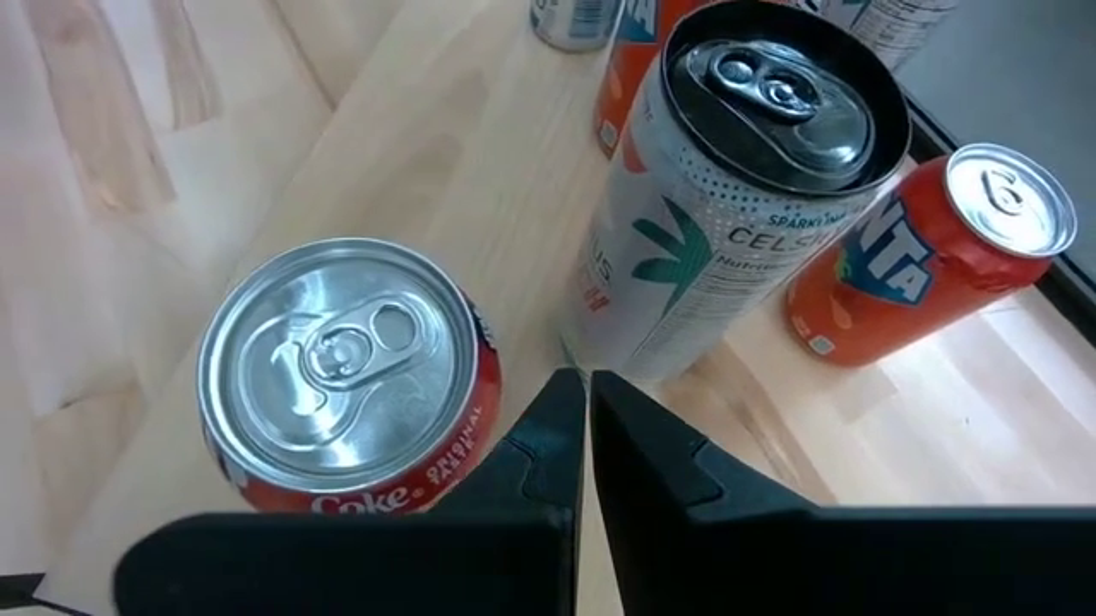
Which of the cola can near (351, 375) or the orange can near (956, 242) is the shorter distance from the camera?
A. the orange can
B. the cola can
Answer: B
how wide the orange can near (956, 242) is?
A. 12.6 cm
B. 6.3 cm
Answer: B
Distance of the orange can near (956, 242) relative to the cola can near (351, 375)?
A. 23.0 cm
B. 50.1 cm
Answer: A
